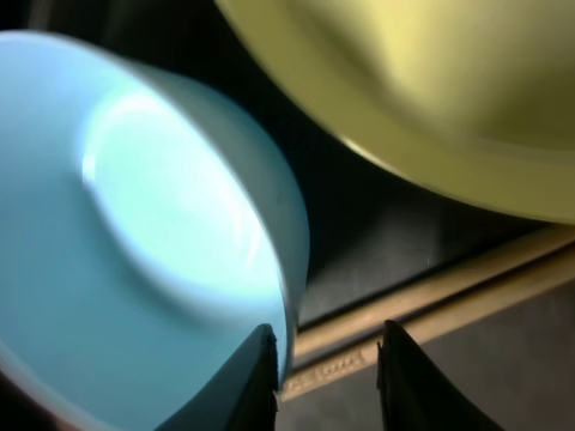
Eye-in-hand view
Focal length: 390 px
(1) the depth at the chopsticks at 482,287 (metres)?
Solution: 0.114 m.
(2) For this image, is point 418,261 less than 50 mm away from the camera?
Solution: No.
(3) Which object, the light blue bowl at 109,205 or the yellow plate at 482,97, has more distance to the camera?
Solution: The light blue bowl.
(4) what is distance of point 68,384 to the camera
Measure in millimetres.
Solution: 136 mm.
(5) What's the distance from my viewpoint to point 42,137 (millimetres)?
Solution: 136 mm.
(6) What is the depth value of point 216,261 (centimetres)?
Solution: 14.7 cm.
